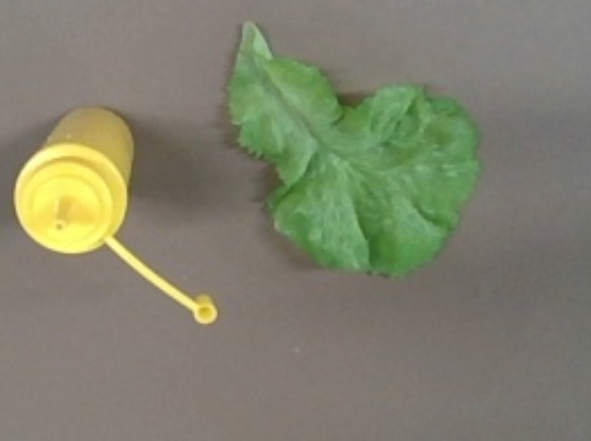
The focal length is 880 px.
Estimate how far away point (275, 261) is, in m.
0.525
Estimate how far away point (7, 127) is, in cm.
50.0
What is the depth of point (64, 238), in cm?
36.3
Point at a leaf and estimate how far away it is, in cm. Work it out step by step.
Pixel: (379, 173)
Edges: (234, 124), (460, 210)
Size in the image = √((460 - 234)² + (210 - 124)²) = 242 px
Physical size ≈ 14.4 cm
Distance = focal length · physical size / size in the image = 880 · 14.4 / 242 = 52.4 cm
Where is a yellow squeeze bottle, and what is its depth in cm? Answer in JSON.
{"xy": [71, 191], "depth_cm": 35.7}
